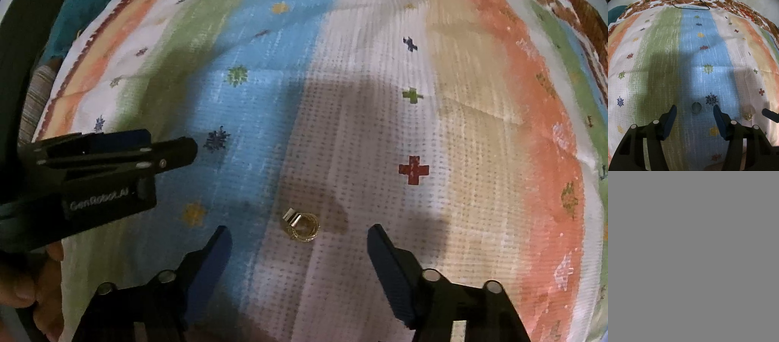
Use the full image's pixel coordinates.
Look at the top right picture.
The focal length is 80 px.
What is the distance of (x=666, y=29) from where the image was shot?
18.4 cm

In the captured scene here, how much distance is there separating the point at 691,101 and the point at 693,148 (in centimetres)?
8.5

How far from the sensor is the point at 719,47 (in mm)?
175

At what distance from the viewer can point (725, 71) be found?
15.7cm

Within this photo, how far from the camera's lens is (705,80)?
0.148 metres

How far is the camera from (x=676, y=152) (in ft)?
0.327

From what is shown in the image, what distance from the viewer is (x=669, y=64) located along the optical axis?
15.2 centimetres

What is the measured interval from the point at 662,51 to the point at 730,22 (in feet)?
1.014

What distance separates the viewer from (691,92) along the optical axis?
0.457 ft

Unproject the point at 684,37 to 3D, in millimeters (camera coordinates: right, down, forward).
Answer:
(-24, -122, 179)

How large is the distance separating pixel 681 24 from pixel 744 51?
0.201 meters

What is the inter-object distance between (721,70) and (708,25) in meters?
0.177

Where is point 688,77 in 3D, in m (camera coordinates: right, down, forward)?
(-0.009, -0.015, 0.146)

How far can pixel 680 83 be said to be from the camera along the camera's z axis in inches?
5.58

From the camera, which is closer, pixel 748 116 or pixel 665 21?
pixel 748 116

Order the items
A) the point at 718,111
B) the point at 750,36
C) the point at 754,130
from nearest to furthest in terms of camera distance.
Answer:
the point at 754,130 < the point at 718,111 < the point at 750,36

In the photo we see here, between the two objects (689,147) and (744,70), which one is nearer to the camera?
(689,147)
